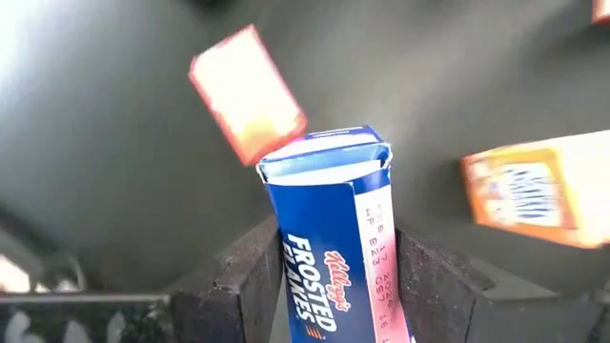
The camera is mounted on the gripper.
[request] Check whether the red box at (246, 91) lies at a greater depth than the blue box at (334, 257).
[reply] yes
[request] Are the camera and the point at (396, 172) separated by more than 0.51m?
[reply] no
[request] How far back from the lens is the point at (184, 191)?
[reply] Approximately 31.2cm.
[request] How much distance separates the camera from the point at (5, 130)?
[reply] Maybe 29.9cm.
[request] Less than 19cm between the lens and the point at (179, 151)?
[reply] no
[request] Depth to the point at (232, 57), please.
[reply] Around 19.5cm.
